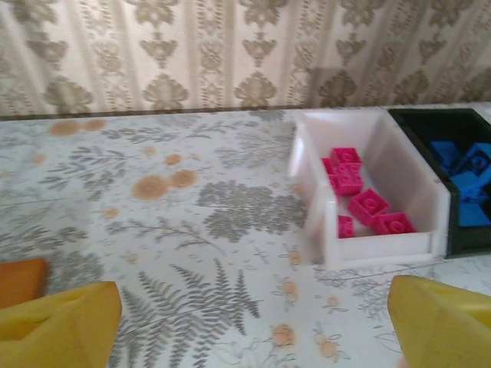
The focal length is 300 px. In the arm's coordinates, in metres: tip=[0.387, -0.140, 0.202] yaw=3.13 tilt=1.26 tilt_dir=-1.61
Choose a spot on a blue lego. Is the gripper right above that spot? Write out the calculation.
Blue lego: at (471, 215)
Spot straight below the gripper: below the picture
Error right in the picture ≈ 0.248 m
Error up in the picture ≈ 0.163 m
Picture right, in the arm's axes = (cos(yaw), sin(yaw)) = (cos(3.13), sin(3.13)) = (-1.000, 0.012)
Picture up, in the arm's axes = (-sin(yaw), cos(yaw)) = (-0.012, -1.000)
Move = error right × picture right + error up × picture up = 0.248 × (-1.000, 0.012) + 0.163 × (-0.012, -1.000) = (-0.250, -0.160) m
Target = tip + move = (0.387, -0.140) + (-0.250, -0.160) = (0.137, -0.300) m
Length of the move = √((-0.250)² + (-0.160)²) = 0.297 m
Lined up (within 0.02 m)? 0.297 ≥ 0.02, so no
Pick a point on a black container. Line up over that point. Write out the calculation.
Black container: at (462, 126)
Spot straight below the gripper: below the picture
Error right in the picture ≈ 0.288 m
Error up in the picture ≈ 0.288 m
Picture right, in the arm's axes = (cos(yaw), sin(yaw)) = (cos(3.13), sin(3.13)) = (-1.000, 0.012)
Picture up, in the arm's axes = (-sin(yaw), cos(yaw)) = (-0.012, -1.000)
Move = error right × picture right + error up × picture up = 0.288 × (-1.000, 0.012) + 0.288 × (-0.012, -1.000) = (-0.291, -0.285) m
Target = tip + move = (0.387, -0.140) + (-0.291, -0.285) = (0.096, -0.425) m
Length of the move = √((-0.291)² + (-0.285)²) = 0.407 m
Lined up already (within 0.02 m)? 0.407 ≥ 0.02, so no
